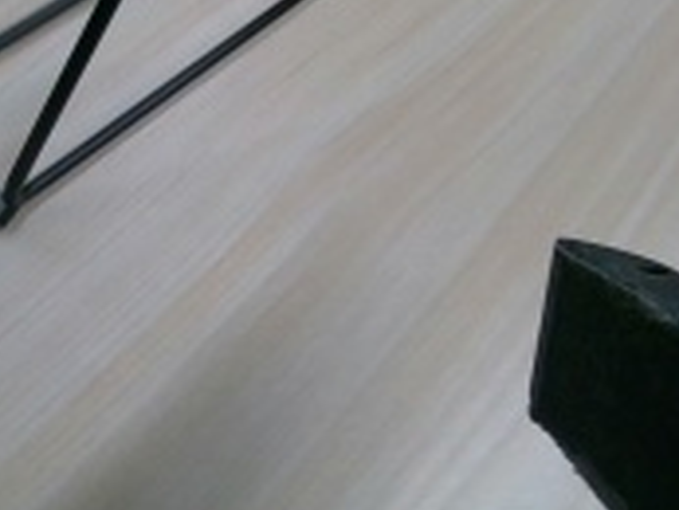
depth to the point at (221, 445) (inches) = 6.3
distance camera to the point at (574, 402) (inches) = 3.9
the point at (402, 33) depth value (inches) = 8.8
less depth (the point at (555, 202) vs the point at (425, 355)) = point at (425, 355)
viewer distance to the point at (304, 186) (inches) = 7.6
depth at the point at (398, 331) (inches) = 7.3
direct distance the point at (402, 33)–the point at (425, 355) (inches) = 3.4
the point at (304, 186) / the point at (574, 402) distance (inches) = 4.1
